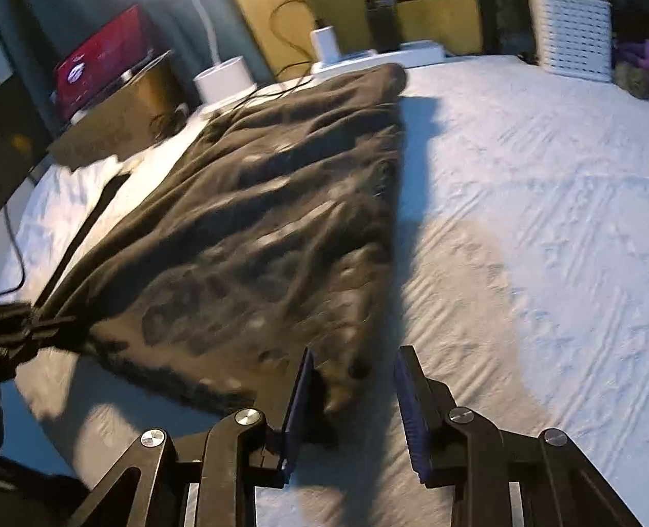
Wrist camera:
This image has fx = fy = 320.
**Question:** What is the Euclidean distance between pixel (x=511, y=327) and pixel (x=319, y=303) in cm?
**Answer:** 8.7

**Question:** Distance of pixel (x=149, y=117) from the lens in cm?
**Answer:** 45.2

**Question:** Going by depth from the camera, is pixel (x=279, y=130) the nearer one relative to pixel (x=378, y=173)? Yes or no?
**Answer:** No.

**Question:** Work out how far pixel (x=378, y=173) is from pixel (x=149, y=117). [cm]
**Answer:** 48.6

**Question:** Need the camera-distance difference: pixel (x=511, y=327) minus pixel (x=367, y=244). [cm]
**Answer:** -3.9

